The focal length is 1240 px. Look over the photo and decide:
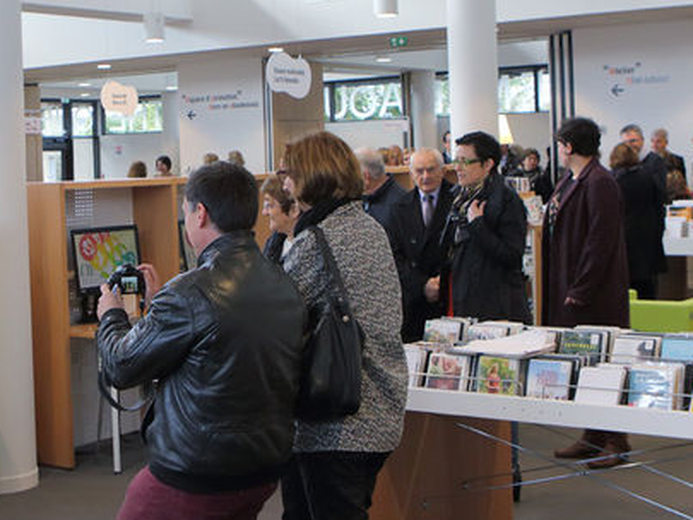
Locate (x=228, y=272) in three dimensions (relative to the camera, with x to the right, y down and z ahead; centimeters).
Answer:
(-28, 3, 294)

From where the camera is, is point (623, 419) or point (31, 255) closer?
point (623, 419)

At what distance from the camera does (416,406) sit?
4.23m

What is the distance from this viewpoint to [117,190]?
6.83 m

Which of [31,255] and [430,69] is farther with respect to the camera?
[430,69]

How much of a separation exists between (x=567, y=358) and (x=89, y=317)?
3.18 meters

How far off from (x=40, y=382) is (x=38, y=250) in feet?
2.29

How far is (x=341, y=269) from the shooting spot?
3.41 meters

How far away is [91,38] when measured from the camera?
54.2 ft

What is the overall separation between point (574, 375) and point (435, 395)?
450 mm

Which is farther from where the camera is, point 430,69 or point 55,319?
point 430,69

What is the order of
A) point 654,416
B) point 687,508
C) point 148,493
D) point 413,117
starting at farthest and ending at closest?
point 413,117 > point 687,508 > point 654,416 > point 148,493

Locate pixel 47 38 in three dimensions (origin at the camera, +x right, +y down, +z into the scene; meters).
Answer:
(-4.25, -3.14, 17.05)

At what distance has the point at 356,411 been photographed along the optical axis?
10.9 feet

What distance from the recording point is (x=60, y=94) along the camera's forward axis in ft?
72.8

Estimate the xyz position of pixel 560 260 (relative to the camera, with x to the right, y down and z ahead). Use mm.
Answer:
(973, -4, 5950)

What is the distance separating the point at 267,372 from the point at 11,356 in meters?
3.31

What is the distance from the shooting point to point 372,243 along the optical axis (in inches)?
137

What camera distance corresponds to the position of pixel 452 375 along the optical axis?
4.27 metres

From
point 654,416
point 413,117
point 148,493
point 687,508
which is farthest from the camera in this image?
point 413,117

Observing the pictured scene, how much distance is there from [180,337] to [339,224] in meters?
0.72

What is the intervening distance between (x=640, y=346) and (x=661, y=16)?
11.0 meters

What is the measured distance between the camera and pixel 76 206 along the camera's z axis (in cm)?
656
